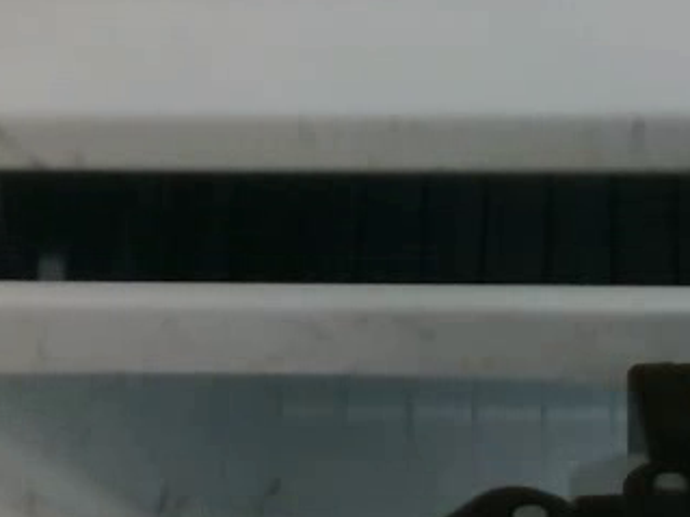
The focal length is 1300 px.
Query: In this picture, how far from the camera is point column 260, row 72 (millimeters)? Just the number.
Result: 198
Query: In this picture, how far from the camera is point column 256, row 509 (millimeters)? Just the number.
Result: 458
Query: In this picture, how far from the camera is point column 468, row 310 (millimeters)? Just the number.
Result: 204
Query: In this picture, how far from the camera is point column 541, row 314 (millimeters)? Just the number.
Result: 202
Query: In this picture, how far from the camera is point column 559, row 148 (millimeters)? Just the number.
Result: 193
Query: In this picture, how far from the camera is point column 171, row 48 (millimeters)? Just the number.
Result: 203
